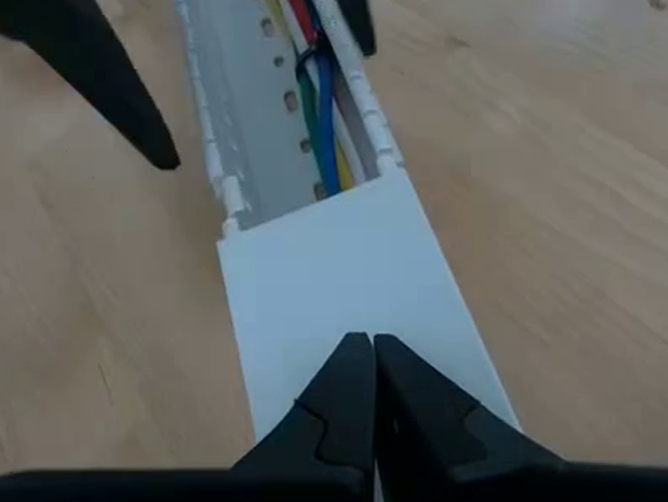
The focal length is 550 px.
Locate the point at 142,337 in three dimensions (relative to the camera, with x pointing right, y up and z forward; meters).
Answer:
(-0.079, -0.036, 0.221)

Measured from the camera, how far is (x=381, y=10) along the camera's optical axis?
0.28 meters

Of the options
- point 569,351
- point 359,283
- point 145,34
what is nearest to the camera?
point 359,283

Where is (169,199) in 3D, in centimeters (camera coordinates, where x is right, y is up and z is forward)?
(-7.8, 2.4, 25.6)

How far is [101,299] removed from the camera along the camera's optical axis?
23.7 cm

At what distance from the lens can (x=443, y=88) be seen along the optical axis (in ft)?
0.80

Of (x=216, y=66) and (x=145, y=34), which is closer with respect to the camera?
(x=216, y=66)

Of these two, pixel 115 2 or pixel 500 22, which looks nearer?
pixel 500 22

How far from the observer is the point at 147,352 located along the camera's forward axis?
21.6 centimetres

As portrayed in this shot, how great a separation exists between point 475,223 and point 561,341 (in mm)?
53

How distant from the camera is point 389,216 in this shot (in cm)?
14.0

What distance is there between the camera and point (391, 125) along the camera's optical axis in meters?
0.24

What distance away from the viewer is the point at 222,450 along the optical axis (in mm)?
187

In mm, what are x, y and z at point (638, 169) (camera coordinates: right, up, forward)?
(109, 29, 200)

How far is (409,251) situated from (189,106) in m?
0.19

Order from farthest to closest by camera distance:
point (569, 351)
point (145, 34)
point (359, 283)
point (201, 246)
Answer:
point (145, 34) → point (201, 246) → point (569, 351) → point (359, 283)

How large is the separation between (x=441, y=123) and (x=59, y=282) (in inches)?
7.35

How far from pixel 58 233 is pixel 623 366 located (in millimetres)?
250

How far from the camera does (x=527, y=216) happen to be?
20.2 centimetres

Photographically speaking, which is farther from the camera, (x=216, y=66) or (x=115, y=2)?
(x=115, y=2)

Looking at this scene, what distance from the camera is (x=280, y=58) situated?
0.585 feet

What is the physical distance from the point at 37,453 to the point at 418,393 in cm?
19.1

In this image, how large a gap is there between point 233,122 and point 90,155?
0.15 meters
